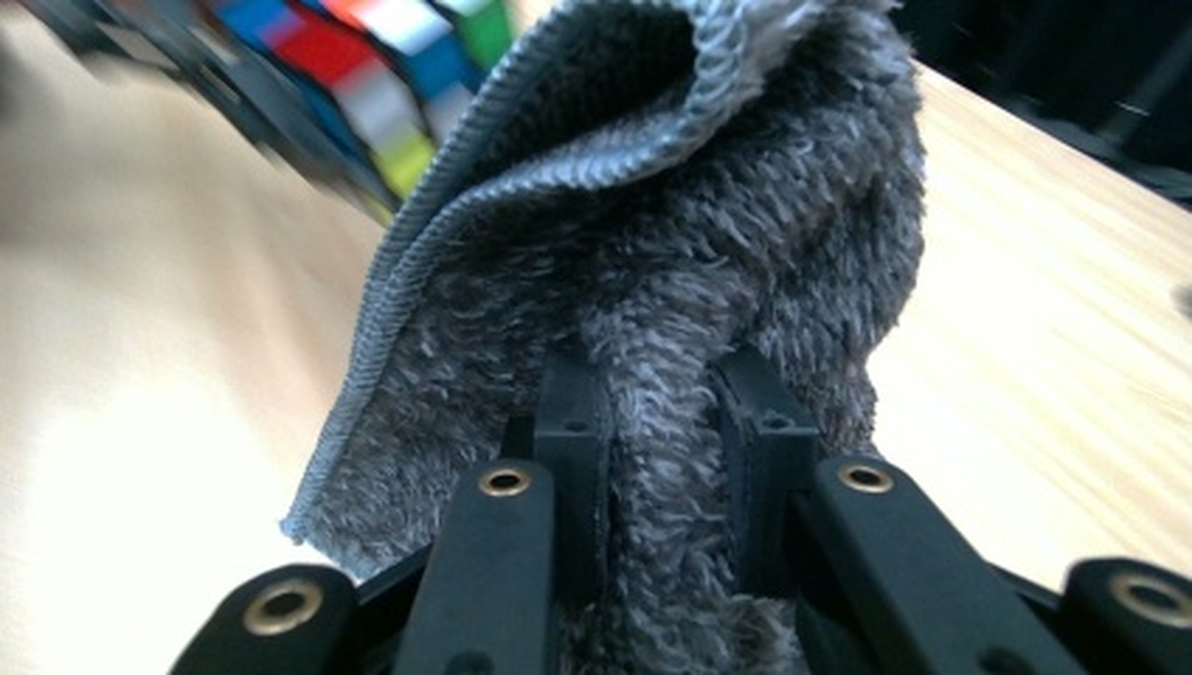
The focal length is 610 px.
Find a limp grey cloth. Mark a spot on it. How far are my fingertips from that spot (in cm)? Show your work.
Where the fingertips would meet: at (643, 372), depth ≈ 11.2 cm
Limp grey cloth: at (676, 240), depth ≈ 9.0 cm
Forward = object depth - fingertip depth = 9.0 - 11.2 = -2.2 cm
Right of the fingertips ≈ 0.3 cm
Down from the fingertips ≈ -2.1 cm
Total distance = √(forward² + right² + down²) = √((-2.2)² + 0.3² + (-2.1)²) = 3.1 cm
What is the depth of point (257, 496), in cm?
19.8
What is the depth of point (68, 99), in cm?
32.4
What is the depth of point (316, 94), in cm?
14.6
